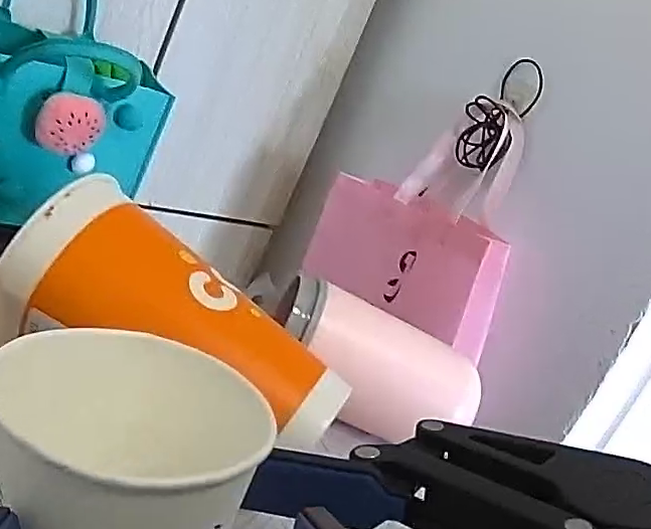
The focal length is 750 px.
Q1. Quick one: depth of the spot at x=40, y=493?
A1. Roughly 0.133 m.

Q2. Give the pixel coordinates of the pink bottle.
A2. x=393, y=361

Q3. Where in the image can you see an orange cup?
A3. x=182, y=301

